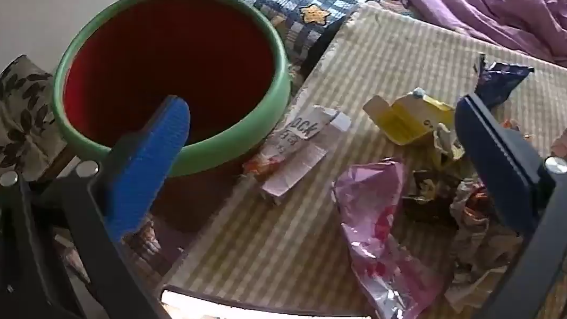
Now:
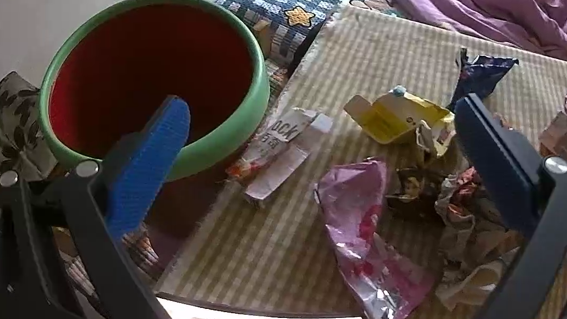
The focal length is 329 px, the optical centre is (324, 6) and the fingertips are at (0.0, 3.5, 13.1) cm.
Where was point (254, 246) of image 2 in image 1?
[267, 243]
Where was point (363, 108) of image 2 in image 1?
[382, 108]
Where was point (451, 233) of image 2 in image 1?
[464, 236]
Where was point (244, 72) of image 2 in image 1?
[265, 67]
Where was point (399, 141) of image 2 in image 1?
[416, 143]
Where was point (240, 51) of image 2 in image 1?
[259, 46]
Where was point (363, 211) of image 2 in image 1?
[379, 211]
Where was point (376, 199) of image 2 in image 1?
[392, 199]
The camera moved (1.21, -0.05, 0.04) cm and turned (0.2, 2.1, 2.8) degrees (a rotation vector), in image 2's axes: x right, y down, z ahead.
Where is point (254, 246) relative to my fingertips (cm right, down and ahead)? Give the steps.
Same point in image 1: (267, 243)
Lens distortion: too large to triangulate
Depth: about 20.0 cm
Right of the camera: about -5.4 cm
Down from the camera: about 18.7 cm
Offset = (right, down, depth) - fingertips = (-5.4, 18.7, 20.0) - (0.0, 3.5, 13.1) = (-5.4, 15.2, 6.9) cm
Would the fingertips close on that exact spot? no
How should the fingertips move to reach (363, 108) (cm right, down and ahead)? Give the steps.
Same point in image 1: (382, 108)
Lens distortion: too large to triangulate
Depth: about 30.4 cm
Right of the camera: about 3.7 cm
Down from the camera: about 9.8 cm
Offset = (right, down, depth) - fingertips = (3.7, 9.8, 30.4) - (0.0, 3.5, 13.1) = (3.7, 6.3, 17.3) cm
Would the fingertips close on that exact spot? no
